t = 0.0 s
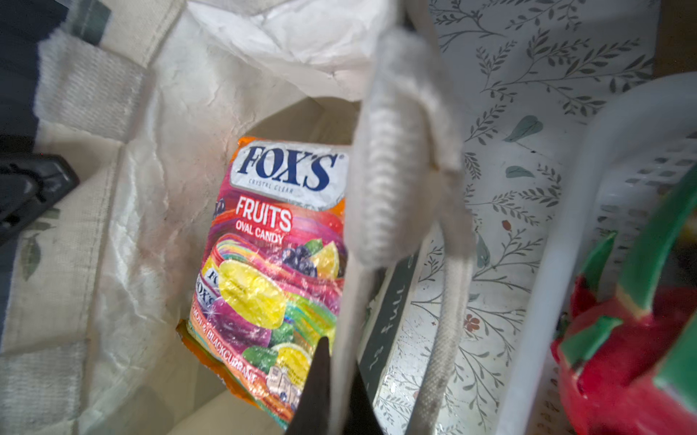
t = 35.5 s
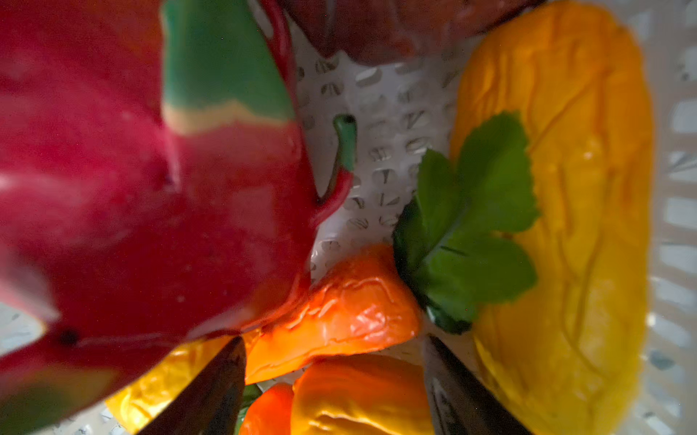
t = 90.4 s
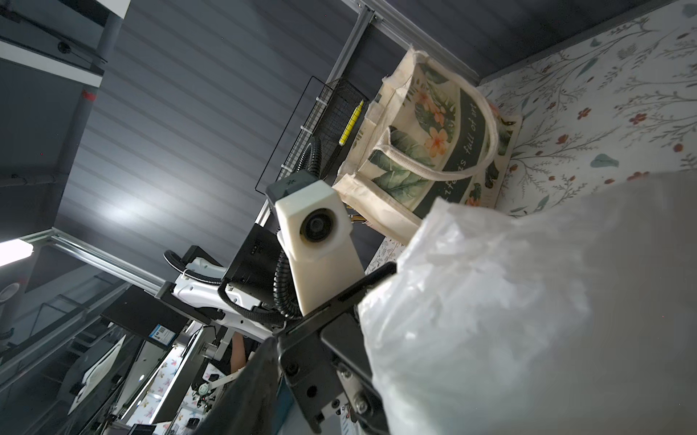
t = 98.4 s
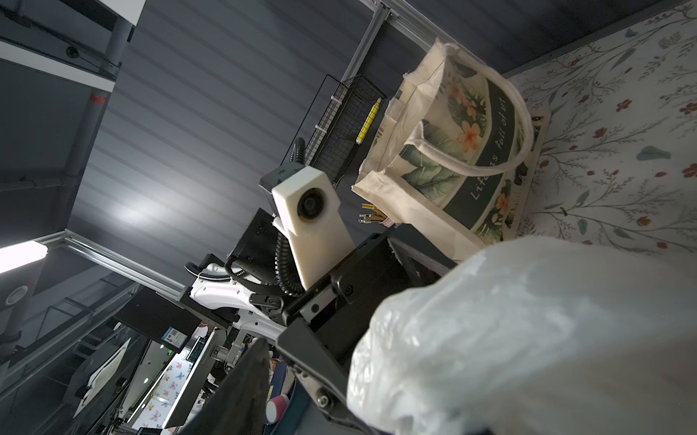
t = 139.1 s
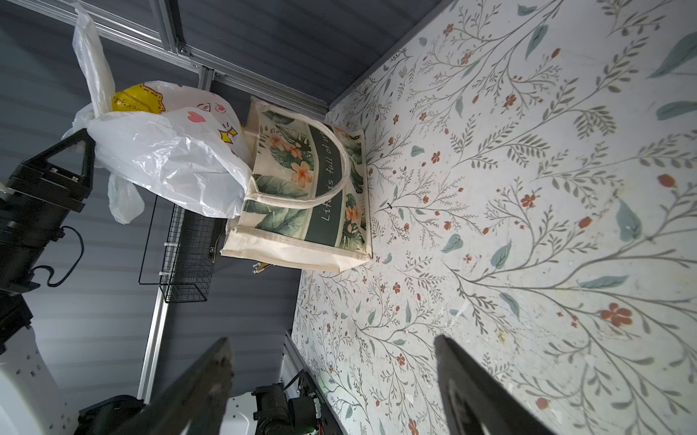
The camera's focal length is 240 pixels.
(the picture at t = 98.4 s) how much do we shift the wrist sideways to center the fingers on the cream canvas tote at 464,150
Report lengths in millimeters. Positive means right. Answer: 188
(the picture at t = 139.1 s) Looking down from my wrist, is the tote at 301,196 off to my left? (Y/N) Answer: Y
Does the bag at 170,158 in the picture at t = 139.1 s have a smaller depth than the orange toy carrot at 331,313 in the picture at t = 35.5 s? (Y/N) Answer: N
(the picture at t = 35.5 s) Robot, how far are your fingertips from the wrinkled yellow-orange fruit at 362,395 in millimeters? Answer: 25
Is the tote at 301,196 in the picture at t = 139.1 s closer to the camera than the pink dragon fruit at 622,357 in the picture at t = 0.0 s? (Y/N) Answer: N
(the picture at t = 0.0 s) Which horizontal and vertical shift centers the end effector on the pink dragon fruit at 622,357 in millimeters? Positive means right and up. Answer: 157, -38
